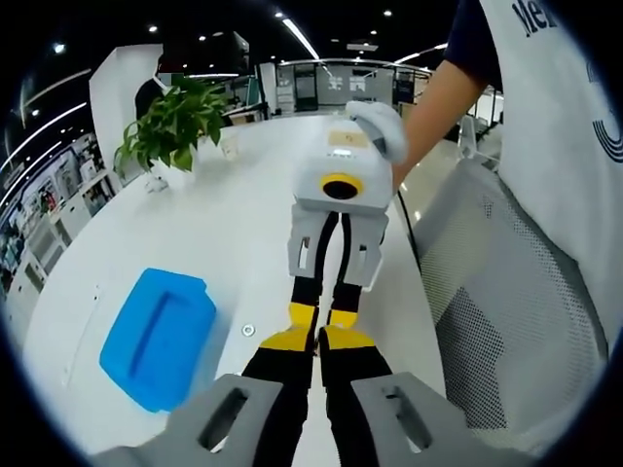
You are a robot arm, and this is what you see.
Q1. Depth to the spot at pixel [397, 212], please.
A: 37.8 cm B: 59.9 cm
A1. A

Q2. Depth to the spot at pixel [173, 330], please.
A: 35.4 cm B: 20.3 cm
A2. B

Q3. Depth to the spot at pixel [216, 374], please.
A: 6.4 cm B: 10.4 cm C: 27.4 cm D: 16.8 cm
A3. D

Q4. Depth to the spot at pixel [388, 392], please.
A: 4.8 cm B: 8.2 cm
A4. A

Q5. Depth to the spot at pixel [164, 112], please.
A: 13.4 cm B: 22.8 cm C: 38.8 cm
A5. C

